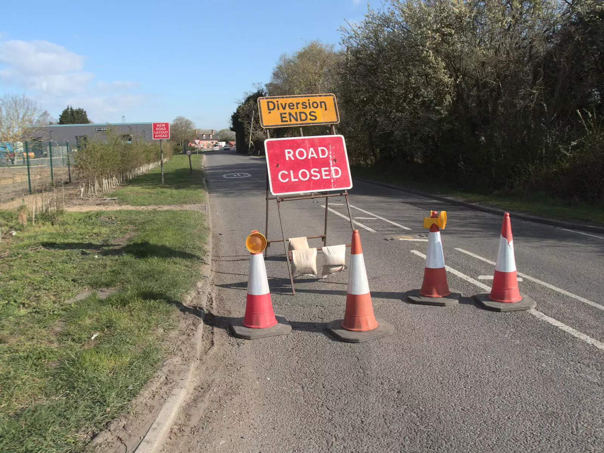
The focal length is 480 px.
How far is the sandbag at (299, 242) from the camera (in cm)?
668.8
